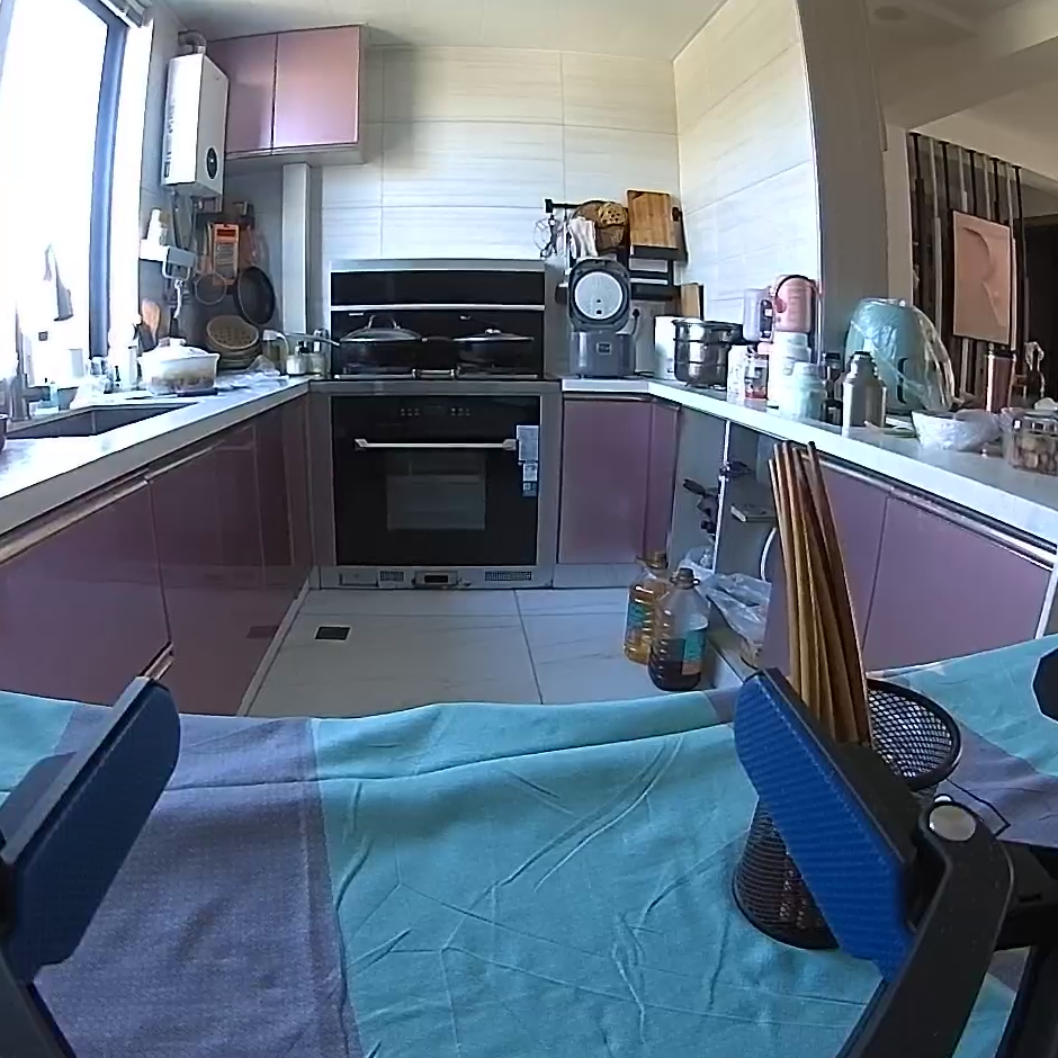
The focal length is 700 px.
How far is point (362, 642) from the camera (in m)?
2.174
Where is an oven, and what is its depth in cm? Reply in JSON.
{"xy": [438, 481], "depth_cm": 254.5}
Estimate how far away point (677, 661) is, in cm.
184.6
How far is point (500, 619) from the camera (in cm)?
237.1
